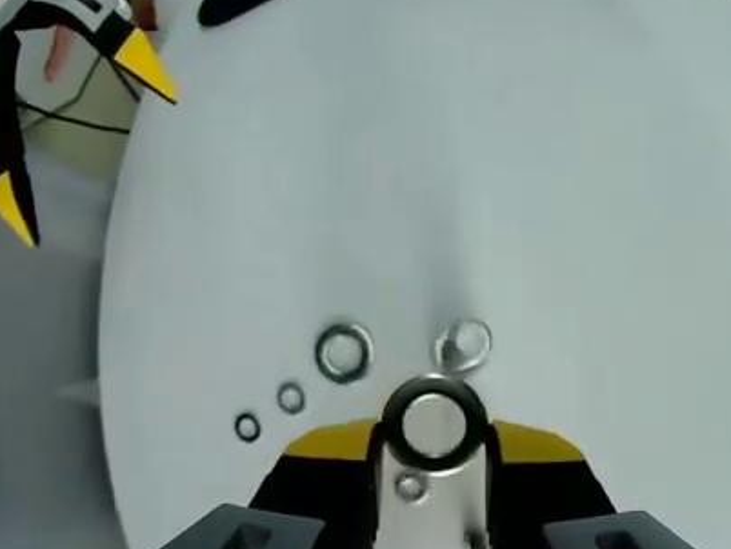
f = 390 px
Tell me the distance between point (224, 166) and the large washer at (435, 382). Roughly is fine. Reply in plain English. Looks like 9 in.
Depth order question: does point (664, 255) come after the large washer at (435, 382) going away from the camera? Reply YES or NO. YES
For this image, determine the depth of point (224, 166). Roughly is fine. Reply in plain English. Looks like 11 in.
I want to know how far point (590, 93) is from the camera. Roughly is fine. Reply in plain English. I'd estimate 10 in.
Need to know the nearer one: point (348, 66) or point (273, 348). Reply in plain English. Point (273, 348).
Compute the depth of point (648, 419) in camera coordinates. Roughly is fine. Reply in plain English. Looks like 7 in.
